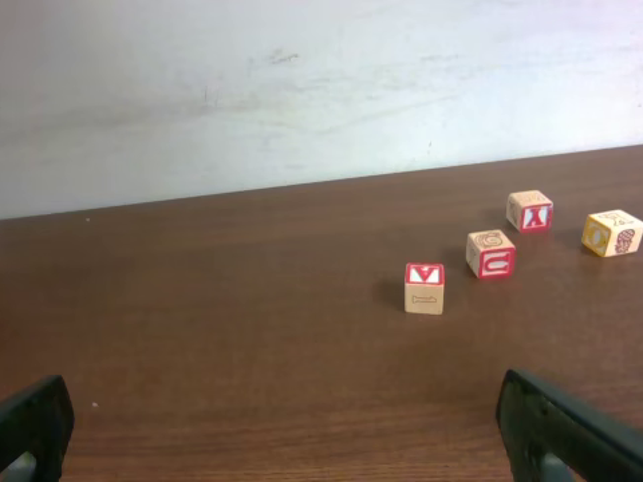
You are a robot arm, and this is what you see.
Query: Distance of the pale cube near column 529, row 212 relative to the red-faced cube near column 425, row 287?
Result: Close to 17.0 centimetres.
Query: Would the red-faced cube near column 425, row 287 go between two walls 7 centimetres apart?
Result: Yes
